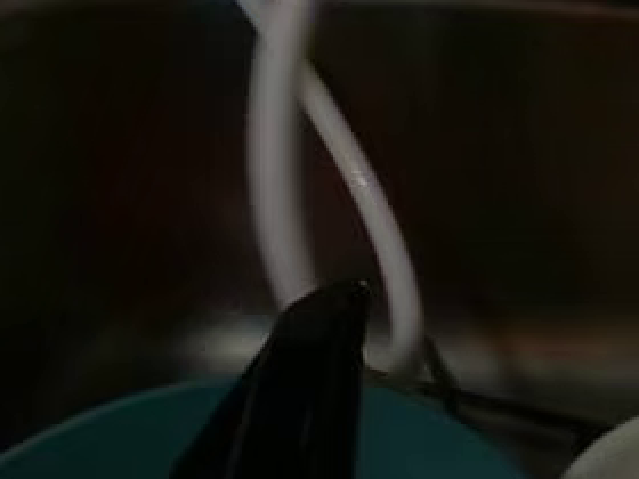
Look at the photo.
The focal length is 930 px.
<question>Estimate depth: pixel <526, 306>. Roughly is fine.</question>
<answer>417 mm</answer>
<question>Give me the depth of pixel <562, 384>. Roughly is fine.</question>
<answer>425 mm</answer>
<question>How far off is pixel <468, 35> from whoever took this picture? Roughly is fine.</question>
<answer>326 mm</answer>
<question>Compare the depth of pixel <510, 26> and pixel <551, 420>. Which is farther?</question>
<answer>pixel <551, 420></answer>
<question>How far is pixel <510, 26> to pixel <224, 352>? Roughly is fine.</question>
<answer>195 mm</answer>
<question>What's the as-the-crow-flies distance from pixel <468, 35> to pixel <562, 384>? Roughly is fine.</question>
<answer>183 mm</answer>
<question>Estimate the distance between the camera and pixel <224, 352>. Roughly is fine.</question>
<answer>421 mm</answer>
